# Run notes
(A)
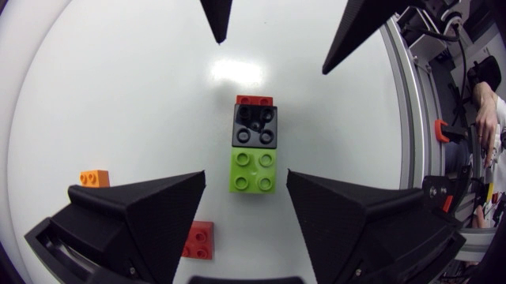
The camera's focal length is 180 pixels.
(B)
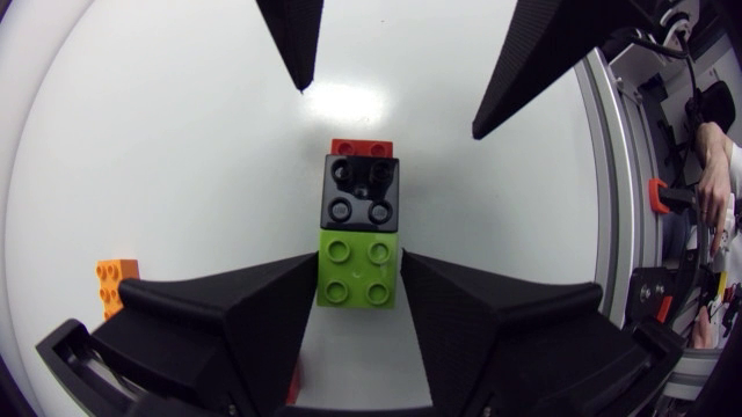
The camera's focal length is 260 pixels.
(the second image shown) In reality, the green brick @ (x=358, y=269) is three centimetres wide.
